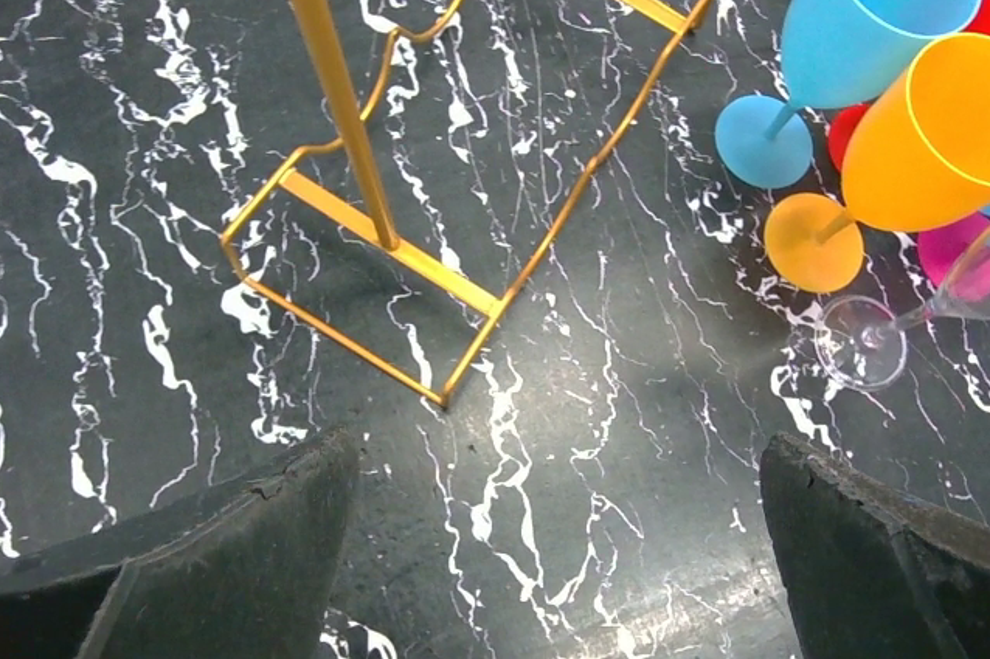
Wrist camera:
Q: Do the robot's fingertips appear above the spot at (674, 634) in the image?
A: Yes.
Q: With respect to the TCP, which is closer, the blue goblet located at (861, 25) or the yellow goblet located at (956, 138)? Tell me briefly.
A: The answer is the blue goblet.
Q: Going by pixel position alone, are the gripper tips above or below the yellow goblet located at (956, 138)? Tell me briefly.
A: In the frame, the gripper tips are below the yellow goblet located at (956, 138).
